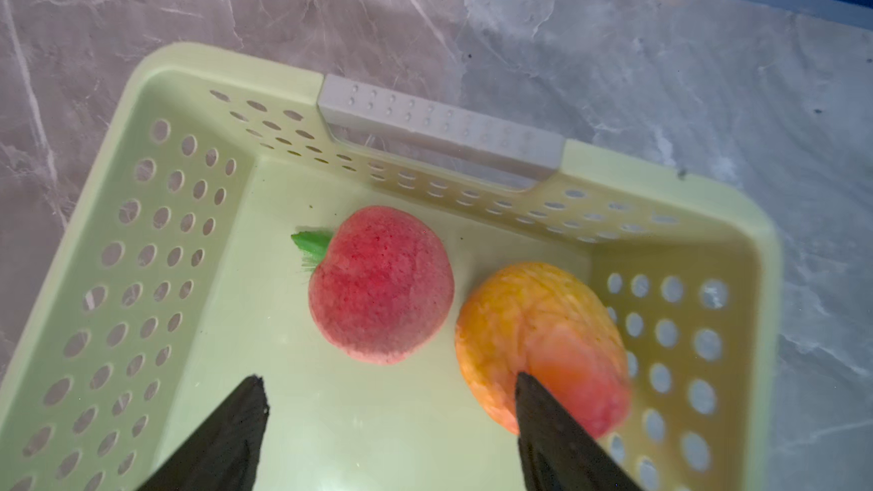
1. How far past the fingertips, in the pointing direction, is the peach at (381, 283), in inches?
Approximately 1.4 inches.
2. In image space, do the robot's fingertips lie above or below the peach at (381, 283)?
Below.
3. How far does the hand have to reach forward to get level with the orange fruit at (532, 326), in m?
Approximately 0.025 meters.
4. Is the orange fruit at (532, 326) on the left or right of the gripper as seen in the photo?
Right.
